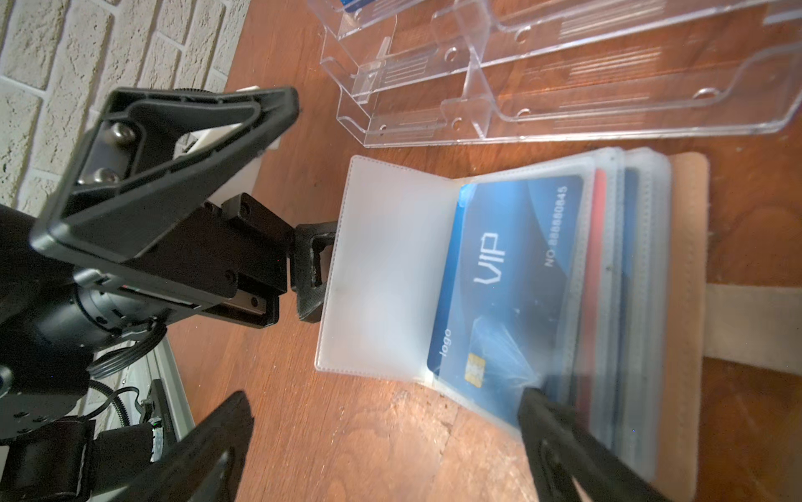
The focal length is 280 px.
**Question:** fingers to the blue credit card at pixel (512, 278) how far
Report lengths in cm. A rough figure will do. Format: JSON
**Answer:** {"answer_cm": 6}

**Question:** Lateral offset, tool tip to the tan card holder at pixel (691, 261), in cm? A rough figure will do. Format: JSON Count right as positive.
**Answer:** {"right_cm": 10}

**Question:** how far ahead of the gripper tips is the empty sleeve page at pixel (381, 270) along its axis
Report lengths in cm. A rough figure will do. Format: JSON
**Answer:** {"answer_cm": 5}

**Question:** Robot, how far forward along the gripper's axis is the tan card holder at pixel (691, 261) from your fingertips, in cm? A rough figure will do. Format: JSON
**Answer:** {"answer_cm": 2}

